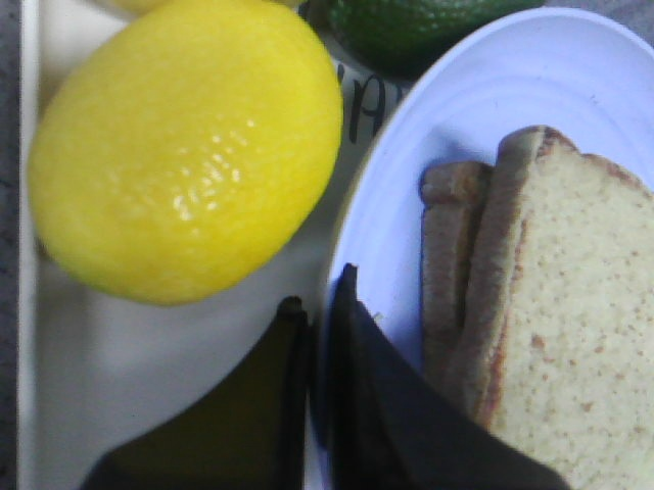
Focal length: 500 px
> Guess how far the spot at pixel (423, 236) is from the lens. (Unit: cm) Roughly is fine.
Close to 18 cm.
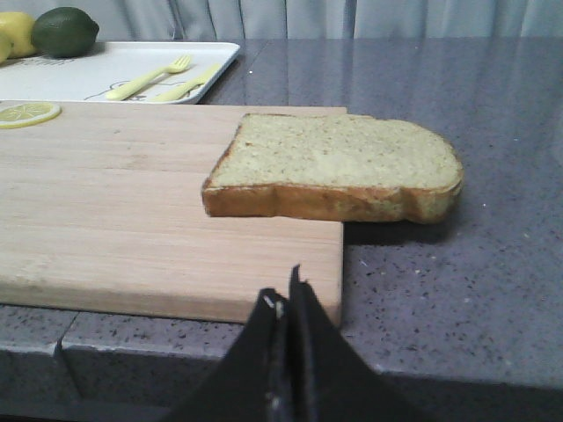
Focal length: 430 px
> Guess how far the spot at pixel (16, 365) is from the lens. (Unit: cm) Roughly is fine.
Close to 19 cm.
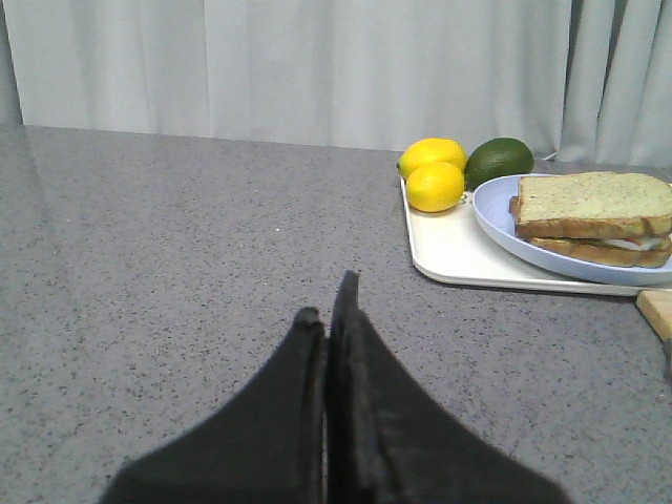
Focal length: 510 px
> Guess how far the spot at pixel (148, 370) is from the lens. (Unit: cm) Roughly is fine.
Close to 36 cm.
